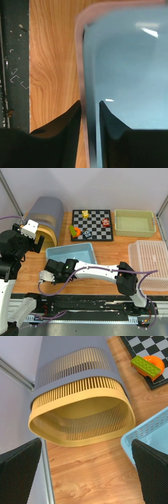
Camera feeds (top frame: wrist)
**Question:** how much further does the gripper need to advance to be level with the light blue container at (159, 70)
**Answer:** 75 millimeters more.

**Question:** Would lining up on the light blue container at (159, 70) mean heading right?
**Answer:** yes

